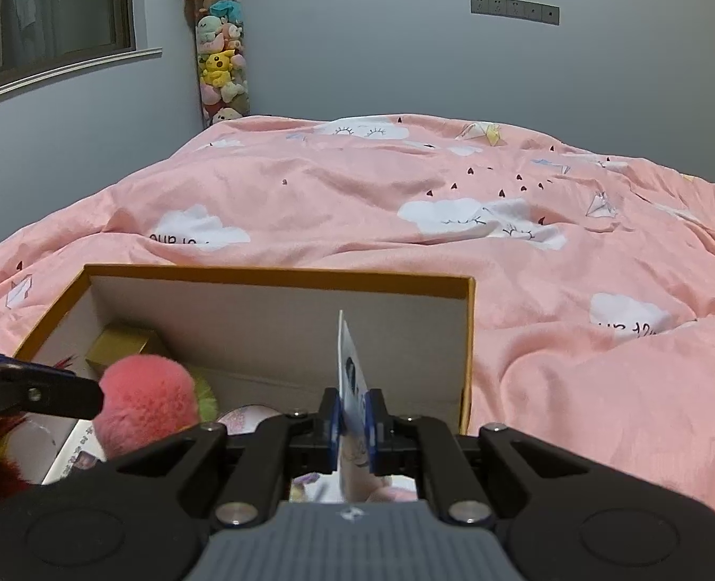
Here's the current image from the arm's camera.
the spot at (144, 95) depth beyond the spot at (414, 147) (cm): 81.7
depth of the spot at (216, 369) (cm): 31.1
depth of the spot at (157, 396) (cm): 22.4
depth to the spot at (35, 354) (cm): 21.9
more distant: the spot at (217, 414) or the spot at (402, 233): spot at (402, 233)
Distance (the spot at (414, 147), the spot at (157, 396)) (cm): 65.7
